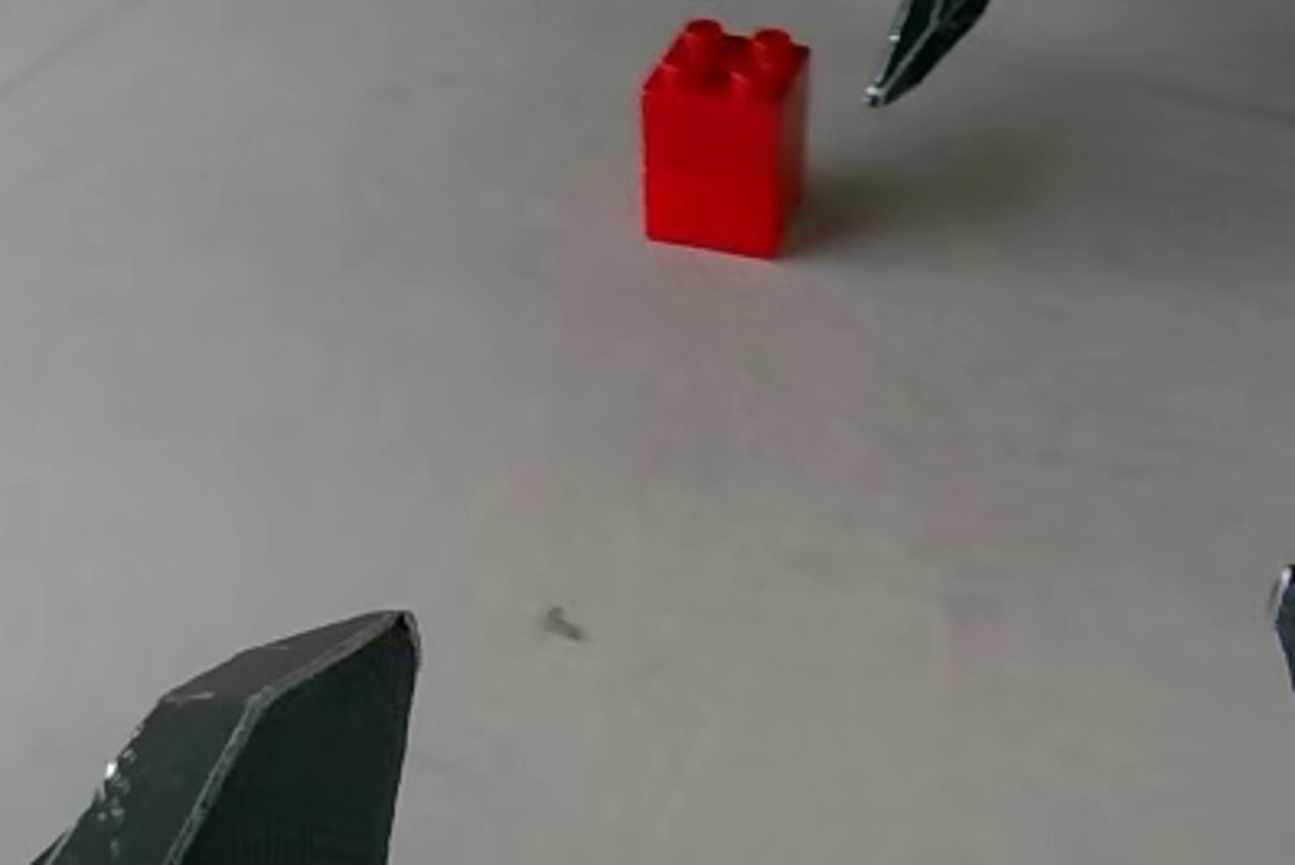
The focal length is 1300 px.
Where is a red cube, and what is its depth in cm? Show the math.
Pixel: (725, 135)
Edge pixels: (717, 248), (727, 30)
Apparent span = √((727 − 717)² + (248 − 30)²) = 218 px
Actual span ≈ 4.5 cm
Distance = focal length × actual span / apparent span = 1300 × 4.5 / 218 = 26.8 cm
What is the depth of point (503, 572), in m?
0.218
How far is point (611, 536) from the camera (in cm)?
22.4
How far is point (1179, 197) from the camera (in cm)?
30.2
